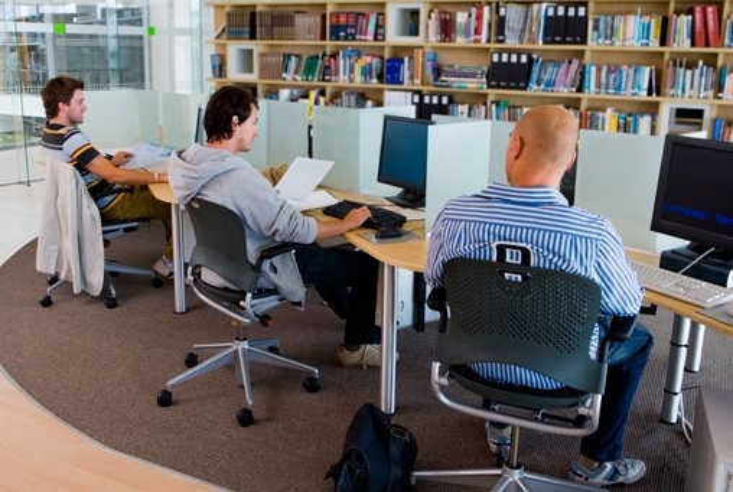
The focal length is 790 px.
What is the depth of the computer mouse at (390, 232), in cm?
313.1
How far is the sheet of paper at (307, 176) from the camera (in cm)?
389.5
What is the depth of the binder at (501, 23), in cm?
623.0
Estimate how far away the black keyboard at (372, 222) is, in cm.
335.4
